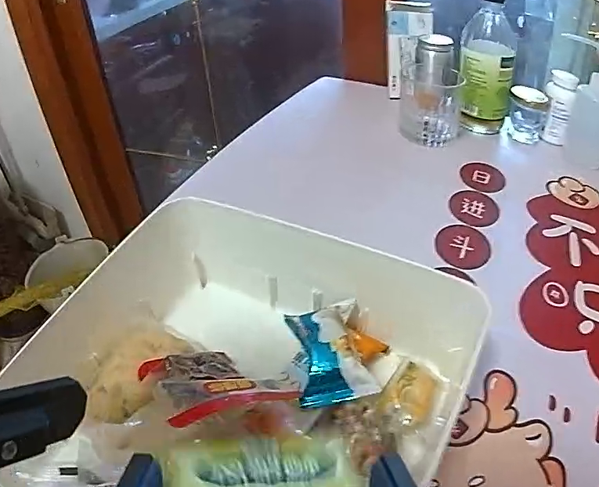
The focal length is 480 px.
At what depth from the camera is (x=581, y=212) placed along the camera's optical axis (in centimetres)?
47.5

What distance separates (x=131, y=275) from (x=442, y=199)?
31.8cm

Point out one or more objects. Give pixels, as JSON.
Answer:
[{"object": "white bin", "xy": [460, 349]}]

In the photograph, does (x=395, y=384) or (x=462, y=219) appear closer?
(x=395, y=384)

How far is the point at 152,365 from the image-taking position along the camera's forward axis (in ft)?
0.935

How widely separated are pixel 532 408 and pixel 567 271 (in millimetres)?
164

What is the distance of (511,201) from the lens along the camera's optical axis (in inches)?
19.10

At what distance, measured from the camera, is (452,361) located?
302 millimetres

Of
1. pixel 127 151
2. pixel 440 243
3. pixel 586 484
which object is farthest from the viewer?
pixel 127 151

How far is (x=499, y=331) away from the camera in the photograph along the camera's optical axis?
0.354 metres

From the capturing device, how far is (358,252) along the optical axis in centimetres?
30.4

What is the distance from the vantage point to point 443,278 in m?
0.280

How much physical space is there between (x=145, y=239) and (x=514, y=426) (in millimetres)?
293

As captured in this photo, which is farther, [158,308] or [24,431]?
[158,308]

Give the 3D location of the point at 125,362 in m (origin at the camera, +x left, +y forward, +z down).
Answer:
(0.120, 0.306, 0.079)

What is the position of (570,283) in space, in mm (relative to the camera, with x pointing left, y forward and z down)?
(-251, 393, 25)

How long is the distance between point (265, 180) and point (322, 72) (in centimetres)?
38.3

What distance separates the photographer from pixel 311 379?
0.283 meters
